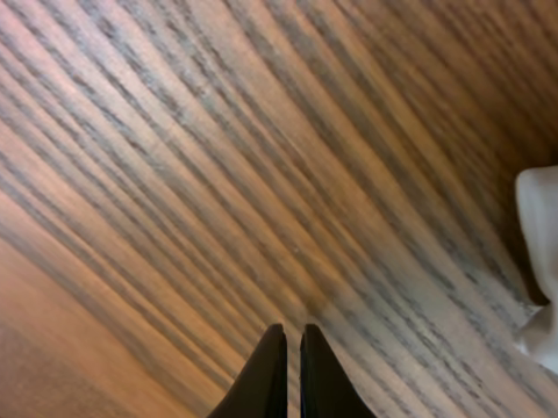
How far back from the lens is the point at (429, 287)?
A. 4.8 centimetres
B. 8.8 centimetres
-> B
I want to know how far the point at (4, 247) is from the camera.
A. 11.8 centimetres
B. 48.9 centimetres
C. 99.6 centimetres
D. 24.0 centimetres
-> A
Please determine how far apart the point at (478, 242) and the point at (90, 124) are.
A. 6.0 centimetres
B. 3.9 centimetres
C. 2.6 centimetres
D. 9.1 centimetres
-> D
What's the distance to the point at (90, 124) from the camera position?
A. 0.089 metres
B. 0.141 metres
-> A
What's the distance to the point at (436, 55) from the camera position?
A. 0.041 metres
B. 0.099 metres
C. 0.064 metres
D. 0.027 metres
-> C
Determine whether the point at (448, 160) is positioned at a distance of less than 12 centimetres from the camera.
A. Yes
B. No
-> A
